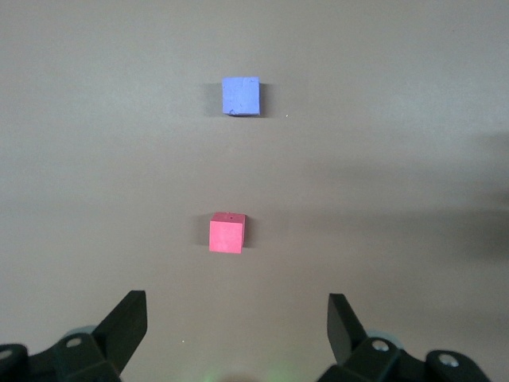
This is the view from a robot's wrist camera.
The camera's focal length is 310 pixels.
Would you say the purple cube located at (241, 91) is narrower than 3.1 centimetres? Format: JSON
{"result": false}
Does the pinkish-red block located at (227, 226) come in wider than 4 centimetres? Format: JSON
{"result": true}
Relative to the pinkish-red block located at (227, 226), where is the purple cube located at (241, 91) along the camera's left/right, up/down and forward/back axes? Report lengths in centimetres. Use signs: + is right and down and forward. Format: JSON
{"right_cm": 2.8, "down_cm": -23.0, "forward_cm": -5.0}
